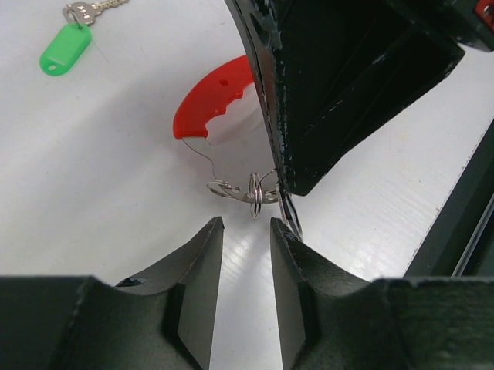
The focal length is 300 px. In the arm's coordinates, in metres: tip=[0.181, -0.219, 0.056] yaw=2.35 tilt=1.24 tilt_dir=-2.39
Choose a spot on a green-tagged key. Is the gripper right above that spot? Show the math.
Green-tagged key: at (65, 48)
Where the gripper would land: (239, 242)
Gap right in the image ≈ -0.132 m
Gap up in the image ≈ 0.141 m
Image right, in the arm's axes = (cos(yaw), sin(yaw)) = (cos(2.35), sin(2.35)) = (-0.703, 0.711)
Image up, in the arm's axes = (-sin(yaw), cos(yaw)) = (-0.711, -0.703)
Move = gap right × image right + gap up × image up = -0.132 × (-0.703, 0.711) + 0.141 × (-0.711, -0.703) = (-0.007, -0.193) m
Target = tip + move = (0.181, -0.219) + (-0.007, -0.193) = (0.174, -0.412) m
Length of the move = √((-0.007)² + (-0.193)²) = 0.193 m
Lined up (within 0.02 m)? 0.193 ≥ 0.02, so no
